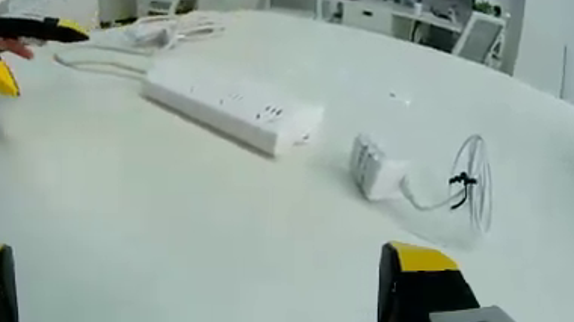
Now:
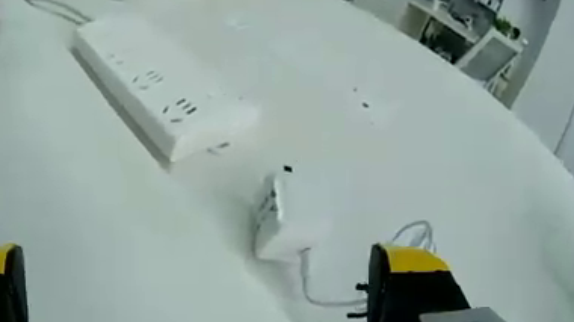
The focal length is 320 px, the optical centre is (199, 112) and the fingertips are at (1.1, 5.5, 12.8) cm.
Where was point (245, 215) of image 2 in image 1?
[348, 177]
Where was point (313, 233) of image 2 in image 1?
[404, 163]
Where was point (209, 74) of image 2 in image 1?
[275, 89]
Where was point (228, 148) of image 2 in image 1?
[310, 139]
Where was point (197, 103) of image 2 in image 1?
[280, 107]
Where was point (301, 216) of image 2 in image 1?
[392, 152]
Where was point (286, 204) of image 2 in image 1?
[377, 149]
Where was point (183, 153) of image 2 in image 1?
[282, 146]
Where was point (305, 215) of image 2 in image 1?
[395, 153]
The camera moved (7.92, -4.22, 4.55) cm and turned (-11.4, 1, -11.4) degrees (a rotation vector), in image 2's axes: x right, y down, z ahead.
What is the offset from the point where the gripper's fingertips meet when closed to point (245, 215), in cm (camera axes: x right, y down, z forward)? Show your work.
Same point in image 1: (348, 177)
Lens distortion: too large to triangulate
Depth: about 21.0 cm
Right of the camera: about 3.2 cm
Down from the camera: about 7.0 cm
From the fingertips = (right, down, depth) - fingertips = (3.2, 7.0, 21.0) - (1.1, 5.5, 12.8) = (2.1, 1.5, 8.2) cm
Is that point where the fingertips would close? no
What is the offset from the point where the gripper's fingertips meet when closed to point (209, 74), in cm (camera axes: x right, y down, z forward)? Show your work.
Same point in image 1: (275, 89)
Lens distortion: small
Corrected for the turn = (275, 89) rotated by (11.4, -1, 11.4) degrees = (281, 39)
Shift in x = 281 - 209 = 72 px
Pixels from centre = 281 - 199 = 82 px
Depth = (focal length * move right - pixels from centre * move ahead) / shift = (320 * 7.92 - 82 * 4.55) / 72 = (2534.4 - 373.1) / 72 = 2161.3 / 72 = 30.0 cm
Right of the camera = (x - centre x) * depth / focal length = (209 - 199) * 30.0 / 320 = 0.9 cm
Down from the camera = (y - centre y) * depth / focal length = (74 - 112) * 30.0 / 320 = -3.6 cm
From the fingertips = (right, down, depth) - fingertips = (0.9, -3.6, 30.0) - (1.1, 5.5, 12.8) = (-0.2, -9.1, 17.2) cm
Is that point where the fingertips would close? no
